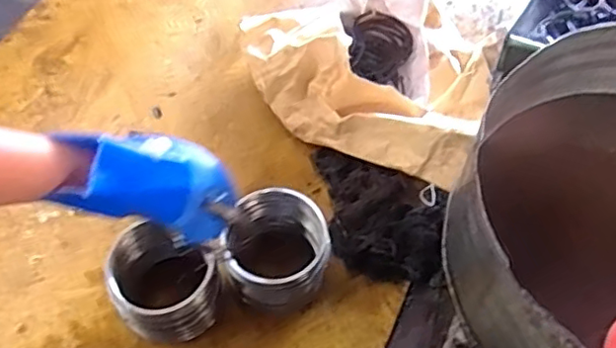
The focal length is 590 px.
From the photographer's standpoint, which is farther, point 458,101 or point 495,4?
point 495,4

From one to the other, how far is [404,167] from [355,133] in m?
0.10

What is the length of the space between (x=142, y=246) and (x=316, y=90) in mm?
417

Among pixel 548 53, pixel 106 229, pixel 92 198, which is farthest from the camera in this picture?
pixel 106 229

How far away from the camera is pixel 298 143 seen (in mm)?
1144

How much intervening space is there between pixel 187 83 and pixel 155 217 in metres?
0.77

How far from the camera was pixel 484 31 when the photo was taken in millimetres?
1294

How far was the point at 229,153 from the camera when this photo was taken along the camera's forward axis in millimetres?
1161

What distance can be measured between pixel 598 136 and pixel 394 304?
1.427 ft

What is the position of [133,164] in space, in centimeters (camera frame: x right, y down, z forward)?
(-14.1, -0.8, 47.9)

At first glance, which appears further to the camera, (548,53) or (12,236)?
(12,236)

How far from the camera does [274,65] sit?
1.12 metres

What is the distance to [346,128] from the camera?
1.04 metres

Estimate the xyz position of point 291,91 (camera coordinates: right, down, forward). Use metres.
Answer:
(-0.031, -0.157, 1.123)

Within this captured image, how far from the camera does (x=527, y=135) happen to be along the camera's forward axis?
1030mm

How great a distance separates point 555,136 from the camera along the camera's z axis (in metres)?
1.01

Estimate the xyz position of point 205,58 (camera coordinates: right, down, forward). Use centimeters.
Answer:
(-22.0, -24.8, 127.2)

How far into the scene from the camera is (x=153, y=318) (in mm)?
845

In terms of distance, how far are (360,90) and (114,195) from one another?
2.038ft

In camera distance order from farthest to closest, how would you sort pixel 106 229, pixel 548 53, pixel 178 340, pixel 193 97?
pixel 193 97, pixel 106 229, pixel 178 340, pixel 548 53

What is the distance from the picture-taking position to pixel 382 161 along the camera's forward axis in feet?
3.40

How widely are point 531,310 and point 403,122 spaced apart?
1.460 ft

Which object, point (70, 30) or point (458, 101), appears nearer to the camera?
point (458, 101)
